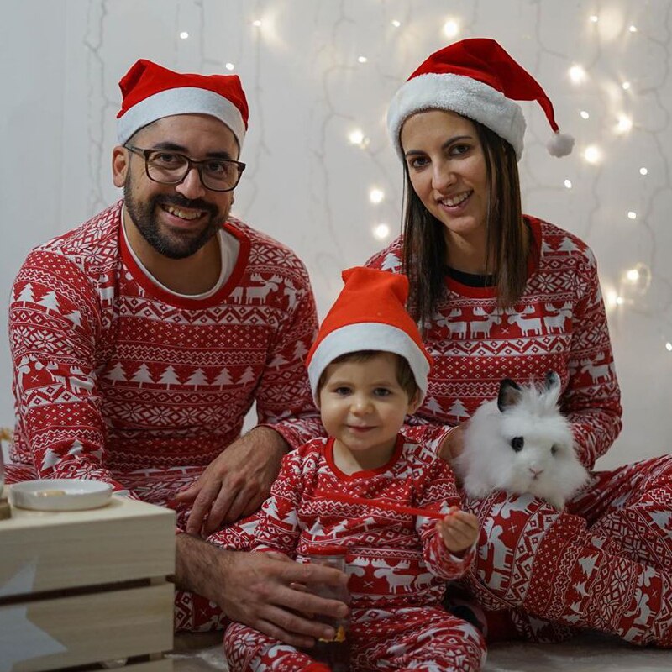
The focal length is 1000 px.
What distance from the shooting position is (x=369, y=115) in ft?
10.6

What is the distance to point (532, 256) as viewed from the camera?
2172 mm

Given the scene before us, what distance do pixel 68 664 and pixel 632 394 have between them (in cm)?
241

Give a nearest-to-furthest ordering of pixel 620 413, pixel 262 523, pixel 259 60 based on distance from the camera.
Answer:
pixel 262 523
pixel 620 413
pixel 259 60

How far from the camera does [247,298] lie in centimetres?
214

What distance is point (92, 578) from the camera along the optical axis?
131cm

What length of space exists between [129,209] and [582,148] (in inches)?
68.1

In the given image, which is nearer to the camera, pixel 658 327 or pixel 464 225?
pixel 464 225

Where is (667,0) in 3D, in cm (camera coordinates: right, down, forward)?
(108, -109, 327)

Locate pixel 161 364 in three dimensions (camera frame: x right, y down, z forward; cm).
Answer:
(-36, 6, 206)

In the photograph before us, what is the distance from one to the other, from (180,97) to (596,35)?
5.62ft

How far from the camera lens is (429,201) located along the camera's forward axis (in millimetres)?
2117

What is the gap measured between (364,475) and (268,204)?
1646mm

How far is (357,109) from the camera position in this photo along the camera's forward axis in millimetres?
3230

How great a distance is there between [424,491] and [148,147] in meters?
0.90

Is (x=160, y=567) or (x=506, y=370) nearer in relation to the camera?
(x=160, y=567)

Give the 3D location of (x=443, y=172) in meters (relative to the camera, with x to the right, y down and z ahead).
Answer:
(0.22, -0.34, 2.06)

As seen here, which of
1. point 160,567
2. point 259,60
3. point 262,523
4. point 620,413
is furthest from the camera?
point 259,60

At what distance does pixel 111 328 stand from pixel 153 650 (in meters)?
0.82

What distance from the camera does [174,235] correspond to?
2031 millimetres

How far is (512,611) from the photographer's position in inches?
78.1

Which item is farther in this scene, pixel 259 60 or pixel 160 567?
pixel 259 60

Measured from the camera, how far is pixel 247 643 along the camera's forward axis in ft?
5.39
